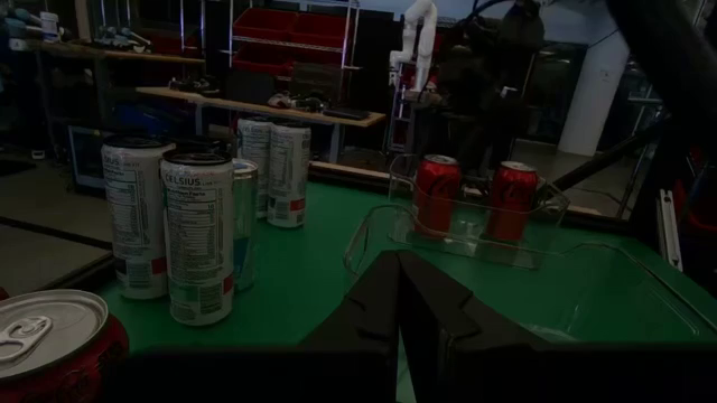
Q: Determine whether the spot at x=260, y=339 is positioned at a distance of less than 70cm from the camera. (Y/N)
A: Y
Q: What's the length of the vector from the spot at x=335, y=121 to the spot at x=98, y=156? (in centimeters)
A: roughly 169cm
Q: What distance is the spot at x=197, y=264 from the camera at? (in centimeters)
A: roughly 31cm
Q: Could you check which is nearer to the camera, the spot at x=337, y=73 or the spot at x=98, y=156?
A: the spot at x=98, y=156
